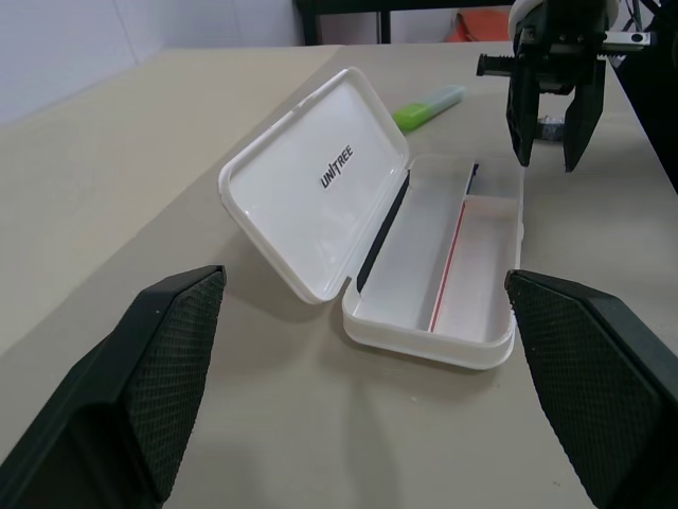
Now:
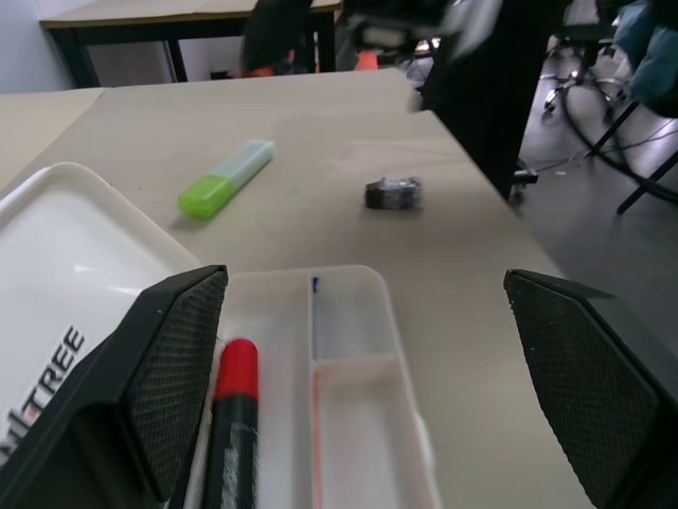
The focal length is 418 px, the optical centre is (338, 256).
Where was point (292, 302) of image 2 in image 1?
[459, 176]
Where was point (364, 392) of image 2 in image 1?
[494, 222]
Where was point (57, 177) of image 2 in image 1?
[349, 75]
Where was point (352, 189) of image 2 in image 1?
hidden
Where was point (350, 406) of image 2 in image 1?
[483, 226]
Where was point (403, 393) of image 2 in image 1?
[518, 223]
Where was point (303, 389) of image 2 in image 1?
[456, 215]
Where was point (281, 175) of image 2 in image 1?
[465, 110]
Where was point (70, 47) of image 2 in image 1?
[308, 15]
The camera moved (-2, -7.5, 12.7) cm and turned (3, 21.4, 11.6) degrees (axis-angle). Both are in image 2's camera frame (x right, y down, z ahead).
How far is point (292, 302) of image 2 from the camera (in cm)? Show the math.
Match in image 1: (459, 176)
Lens distortion: small
Corrected for the turn = (459, 176) rotated by (-3, -21.4, -11.6) degrees = (285, 194)
Shift in y = 194 - 302 = -108 px
Pixels from centre = 194 - 256 = -62 px
Depth = (focal length * move down - pixels from centre * move ahead) / shift = (418 * (-7.5) - (-62) * 12.7) / (-108) = (-3135 - (-787.4)) / (-108) = -2347.6 / (-108) = 21.7 cm
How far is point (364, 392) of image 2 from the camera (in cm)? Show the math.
Match in image 1: (494, 222)
Lens distortion: small
Corrected for the turn = (494, 222) rotated by (-3, -21.4, -11.6) degrees = (325, 232)
Shift in y = 232 - 392 = -160 px
Pixels from centre = 232 - 256 = -24 px
Depth = (focal length * move down - pixels from centre * move ahead) / shift = (418 * (-7.5) - (-24) * 12.7) / (-160) = (-3135 - (-304.8)) / (-160) = -2830.2 / (-160) = 17.7 cm
